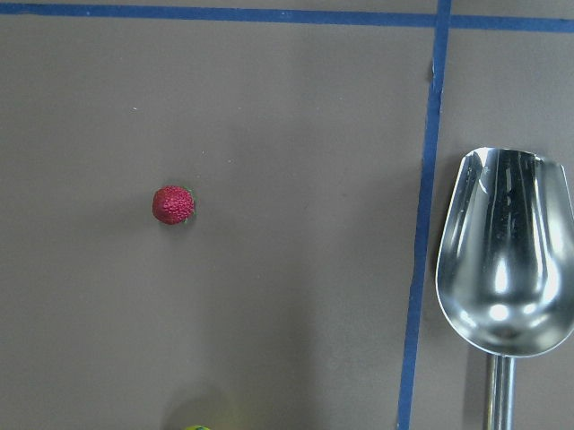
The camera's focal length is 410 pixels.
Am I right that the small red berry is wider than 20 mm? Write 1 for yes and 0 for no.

1

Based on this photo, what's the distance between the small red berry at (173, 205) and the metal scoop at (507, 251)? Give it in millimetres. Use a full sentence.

In the real scene, the small red berry and the metal scoop are separated by 251 mm, point to point.

